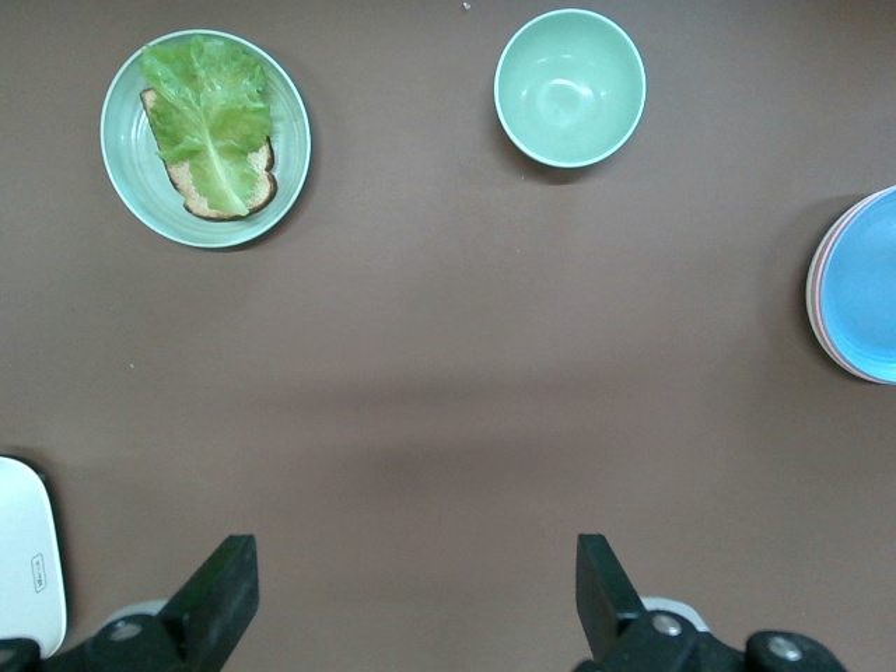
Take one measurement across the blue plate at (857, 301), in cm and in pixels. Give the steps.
Real span ≈ 15.2 cm
Edges: (857, 213), (857, 368)
Span in the image = 368 − 213 = 155 px
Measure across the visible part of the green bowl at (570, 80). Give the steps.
Real span ≈ 13.4 cm
Edges: (494, 88), (646, 88)
Span in the image = 646 − 494 = 152 px
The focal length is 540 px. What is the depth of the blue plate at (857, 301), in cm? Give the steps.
Depth = focal length × real span ÷ span in the image = 540 × 15.2 ÷ 155 = 53.0 cm
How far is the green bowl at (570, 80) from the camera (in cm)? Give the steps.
Depth = focal length × real span ÷ span in the image = 540 × 13.4 ÷ 152 = 47.6 cm
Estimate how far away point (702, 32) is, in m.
0.521
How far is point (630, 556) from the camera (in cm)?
58.8
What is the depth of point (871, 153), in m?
0.534
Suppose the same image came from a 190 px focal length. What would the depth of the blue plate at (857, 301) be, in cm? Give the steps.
Depth = focal length × real span ÷ span in the image = 190 × 15.2 ÷ 155 = 18.6 cm
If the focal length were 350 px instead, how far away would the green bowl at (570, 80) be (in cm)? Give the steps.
Depth = focal length × real span ÷ span in the image = 350 × 13.4 ÷ 152 = 30.9 cm
